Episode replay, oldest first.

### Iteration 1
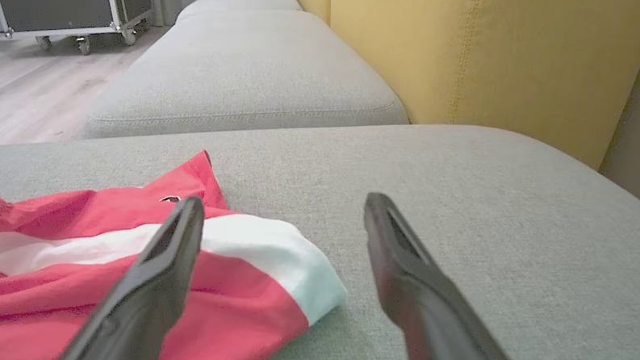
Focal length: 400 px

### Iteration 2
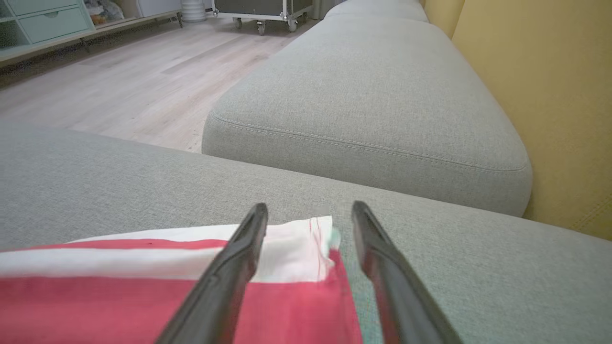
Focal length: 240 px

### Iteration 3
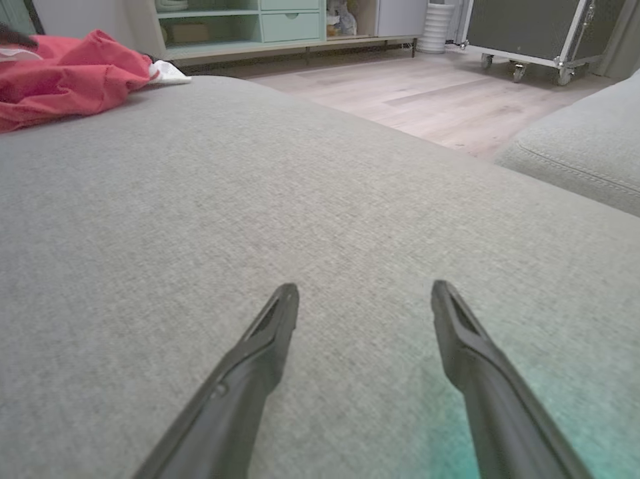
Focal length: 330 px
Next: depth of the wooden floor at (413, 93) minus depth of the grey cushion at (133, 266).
1.709 m

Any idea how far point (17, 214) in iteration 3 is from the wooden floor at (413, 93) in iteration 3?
1.976 m

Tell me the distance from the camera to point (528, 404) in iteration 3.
0.061 m

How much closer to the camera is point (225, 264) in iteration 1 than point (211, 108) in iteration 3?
0.142 m

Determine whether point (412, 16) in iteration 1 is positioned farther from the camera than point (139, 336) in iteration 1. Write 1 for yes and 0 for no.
1

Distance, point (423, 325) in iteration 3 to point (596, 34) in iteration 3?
2.946 m

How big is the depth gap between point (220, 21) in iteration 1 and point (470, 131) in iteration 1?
0.686 m

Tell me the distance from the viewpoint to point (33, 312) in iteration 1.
0.175 m

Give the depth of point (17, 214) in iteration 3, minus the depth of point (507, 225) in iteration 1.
-0.122 m

